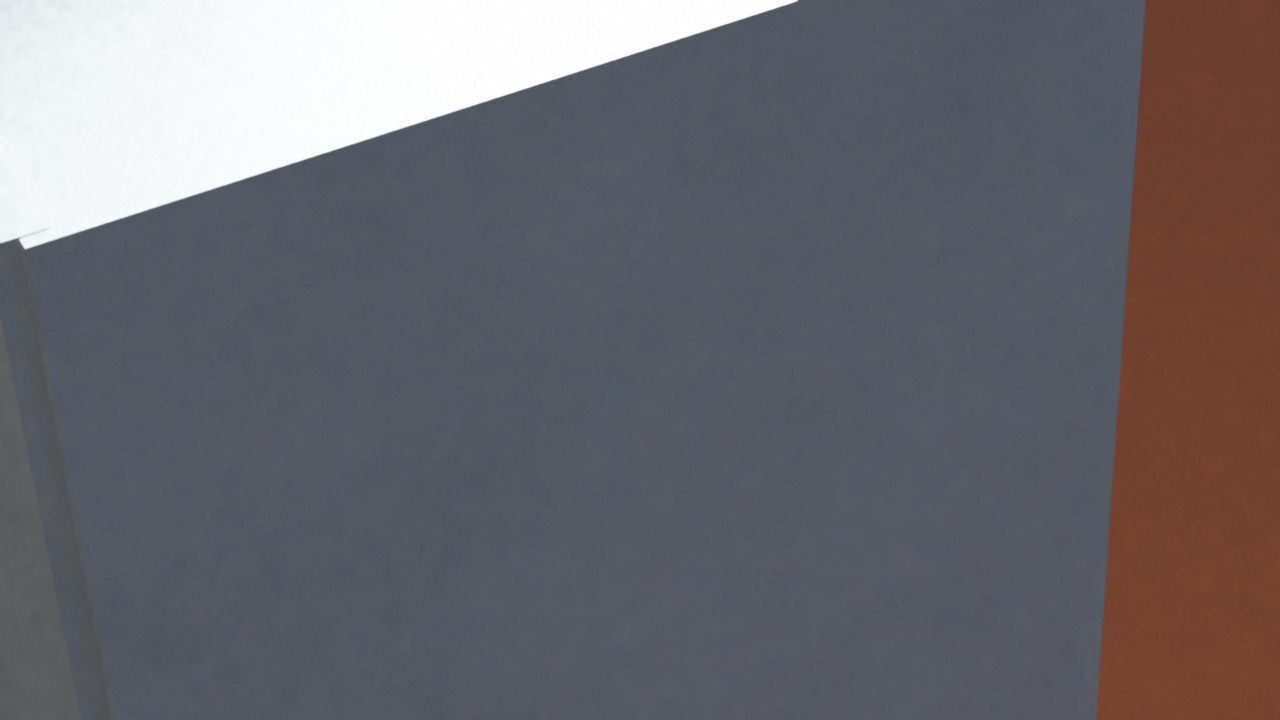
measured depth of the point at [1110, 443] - 89.7 cm
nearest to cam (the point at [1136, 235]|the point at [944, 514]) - the point at [944, 514]
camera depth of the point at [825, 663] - 89.1 cm
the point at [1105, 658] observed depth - 262.0 cm
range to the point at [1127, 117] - 82.9 cm
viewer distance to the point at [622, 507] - 82.3 cm
